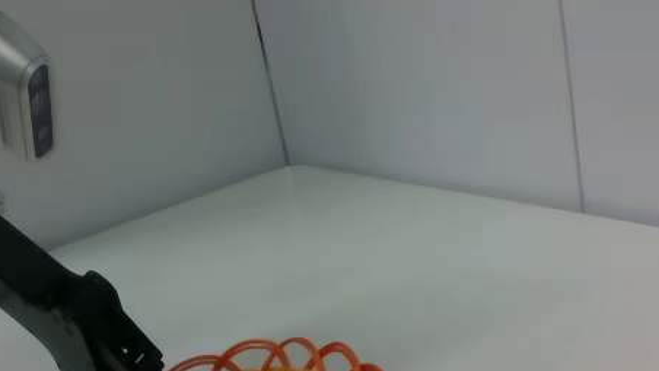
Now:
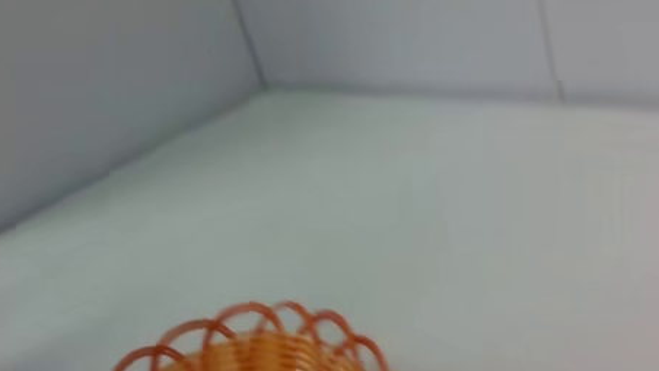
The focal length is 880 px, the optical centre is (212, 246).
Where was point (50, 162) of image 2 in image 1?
[71, 198]
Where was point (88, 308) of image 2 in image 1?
hidden
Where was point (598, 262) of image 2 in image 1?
[612, 356]
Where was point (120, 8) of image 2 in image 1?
[164, 62]
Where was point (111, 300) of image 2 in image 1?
hidden
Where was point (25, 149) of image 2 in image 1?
[50, 182]
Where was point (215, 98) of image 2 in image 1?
[240, 163]
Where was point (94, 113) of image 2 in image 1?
[122, 157]
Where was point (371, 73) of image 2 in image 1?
[397, 159]
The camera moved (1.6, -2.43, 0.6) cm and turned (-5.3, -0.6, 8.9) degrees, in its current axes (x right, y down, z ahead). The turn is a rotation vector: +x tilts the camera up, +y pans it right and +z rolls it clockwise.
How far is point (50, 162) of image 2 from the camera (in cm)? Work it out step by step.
Match in image 1: (71, 198)
Lens distortion: small
Corrected for the turn = (71, 198) rotated by (5.3, 0.6, -8.9) degrees = (67, 138)
Shift in y = 138 - 162 = -24 px
Pixels from centre = 138 - 246 = -108 px
Depth = (focal length * move down - pixels from centre * move ahead) / shift = (880 * (-2.43) - (-108) * 0.6) / (-24) = (-2138.4 - (-64.8)) / (-24) = -2073.6 / (-24) = 86.4 cm
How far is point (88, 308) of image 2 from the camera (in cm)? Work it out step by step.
Match in image 1: hidden, so can't triangulate
Estimated depth: about 59.9 cm
